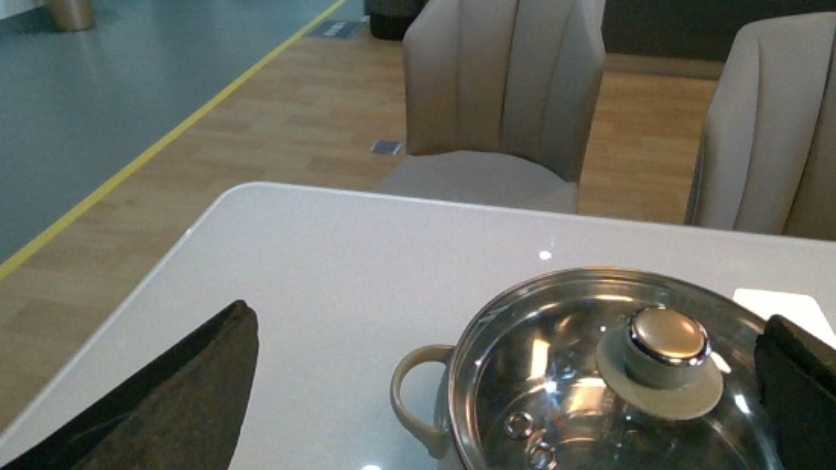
> In the gripper frame, how far must I translate up or down so I'm aligned with the knob @ [665, 342] (meters)? Number only. Positive means down.
0.156
> Where's the knob @ [665, 342] relative to the claw, left or right?
right
> How far forward along the tool axis does the knob @ [665, 342] sit relative to the gripper's fingertips (meters)? Number only.
0.162
